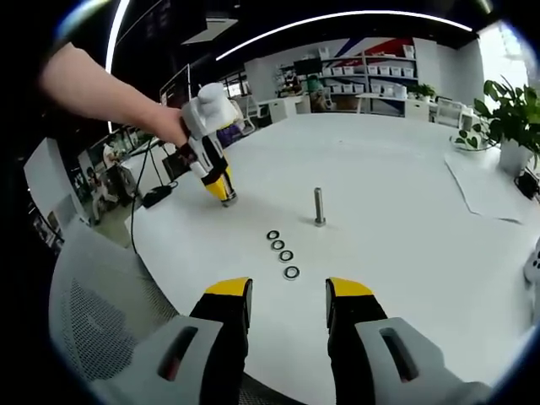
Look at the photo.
Where along the depth axis is the spot at pixel x=383, y=317, counting from the camera? Use feet. Leave out the unit.
0.2
Camera-to-spot at pixel x=264, y=57 range? Use feet. Leave out the unit.
14.6
Camera-to-spot at pixel x=266, y=67 range? Use feet. Leave out the unit.
15.1
I'd like the distance from the camera to the spot at pixel x=361, y=68. Use feet. Leave out the unit.
11.2
Which lies at a shorter distance from the camera: the spot at pixel x=340, y=74 or the spot at pixel x=325, y=304?
spot at pixel x=325, y=304
Camera distance of the spot at pixel x=351, y=186? Use feet. Leave out the unit.
1.1
How far is the spot at pixel x=325, y=304 away from the spot at pixel x=264, y=57? Use feet. Leave out the unit.
21.3
